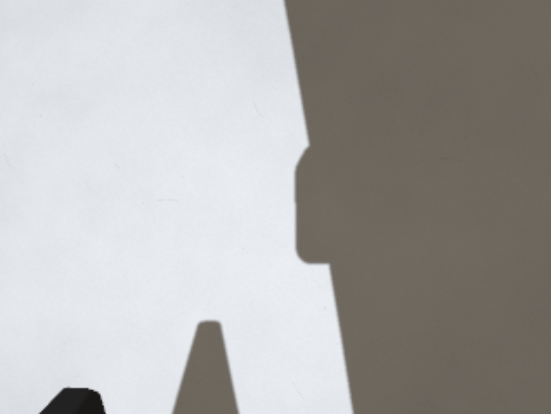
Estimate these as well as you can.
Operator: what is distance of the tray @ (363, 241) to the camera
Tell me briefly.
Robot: Looks like 18.1cm.
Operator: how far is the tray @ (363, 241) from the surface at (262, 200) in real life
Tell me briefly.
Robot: It comes to 3.1cm.
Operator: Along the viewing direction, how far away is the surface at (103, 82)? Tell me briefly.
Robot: Close to 19.3cm.
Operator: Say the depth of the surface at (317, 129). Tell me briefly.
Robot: Maybe 18.4cm.
